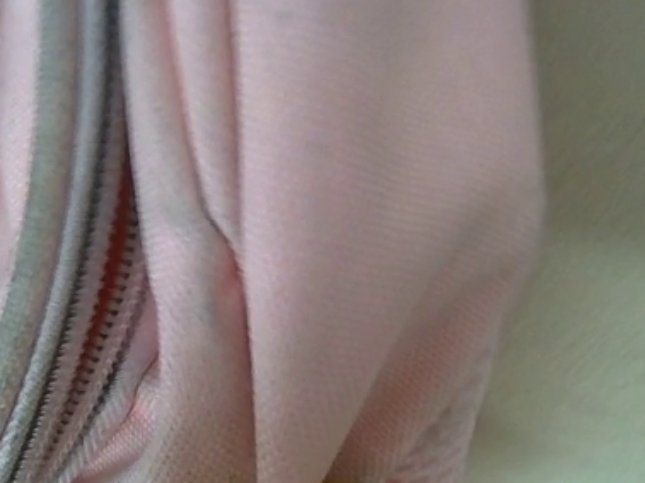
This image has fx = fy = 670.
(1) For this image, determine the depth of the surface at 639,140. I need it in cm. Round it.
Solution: 13 cm
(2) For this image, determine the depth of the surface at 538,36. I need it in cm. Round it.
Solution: 14 cm
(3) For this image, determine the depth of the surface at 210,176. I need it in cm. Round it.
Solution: 8 cm
